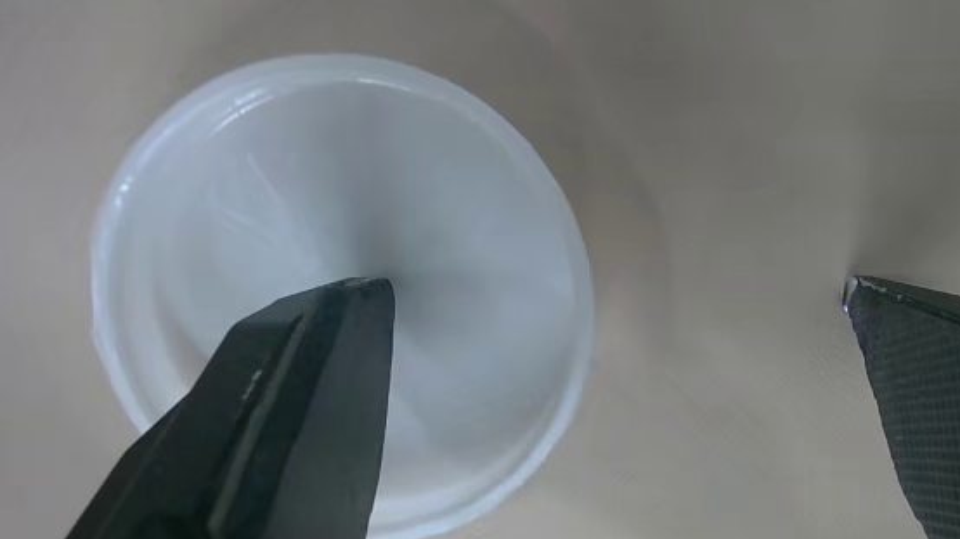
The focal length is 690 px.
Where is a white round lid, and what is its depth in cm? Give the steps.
Position in the image: (399, 219)
Edge pixels: (119, 168), (580, 402)
Apparent span = sqrt((580 - 119)^2 + (402 - 168)^2) = 517 px
Physical span ≈ 7.4 cm
Depth = focal length * physical span / apparent span = 690 * 7.4 / 517 = 9.9 cm
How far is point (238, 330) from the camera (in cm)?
7.1
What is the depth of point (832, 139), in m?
0.097
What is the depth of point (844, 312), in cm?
10.2
